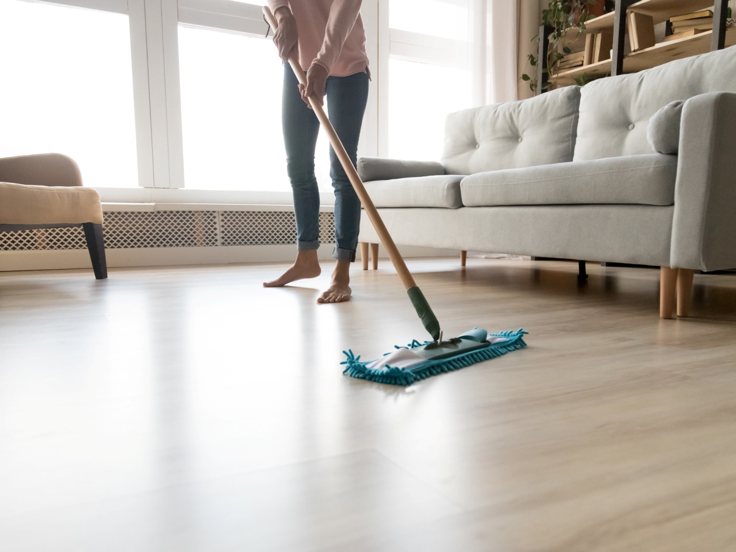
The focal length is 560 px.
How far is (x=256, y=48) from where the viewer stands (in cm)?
348

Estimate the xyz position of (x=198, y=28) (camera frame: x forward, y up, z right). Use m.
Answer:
(3.30, 1.46, -1.00)

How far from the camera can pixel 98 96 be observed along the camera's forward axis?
3077mm

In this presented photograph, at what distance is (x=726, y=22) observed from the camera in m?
2.89

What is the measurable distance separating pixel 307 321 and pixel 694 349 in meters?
0.83

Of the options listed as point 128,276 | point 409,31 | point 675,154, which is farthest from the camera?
point 409,31

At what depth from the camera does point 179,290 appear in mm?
2018

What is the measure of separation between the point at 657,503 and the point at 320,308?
1157 mm

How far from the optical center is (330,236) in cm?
365

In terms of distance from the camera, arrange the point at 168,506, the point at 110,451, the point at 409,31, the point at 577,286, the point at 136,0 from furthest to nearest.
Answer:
the point at 409,31, the point at 136,0, the point at 577,286, the point at 110,451, the point at 168,506

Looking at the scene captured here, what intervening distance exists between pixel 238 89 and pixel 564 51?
7.45 feet

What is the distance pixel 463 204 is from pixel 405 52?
7.13 feet

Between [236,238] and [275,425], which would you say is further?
[236,238]

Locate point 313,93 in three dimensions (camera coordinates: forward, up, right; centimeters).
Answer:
(155, 51, -15)

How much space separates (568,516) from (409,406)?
31cm

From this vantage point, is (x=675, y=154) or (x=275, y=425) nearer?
(x=275, y=425)

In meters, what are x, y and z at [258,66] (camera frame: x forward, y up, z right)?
(3.49, 1.31, -0.69)

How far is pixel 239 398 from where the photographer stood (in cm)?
79

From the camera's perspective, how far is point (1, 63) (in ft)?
9.52

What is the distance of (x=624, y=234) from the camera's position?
5.01 feet

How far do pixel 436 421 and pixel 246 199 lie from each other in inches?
118

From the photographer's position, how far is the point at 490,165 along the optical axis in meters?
2.73
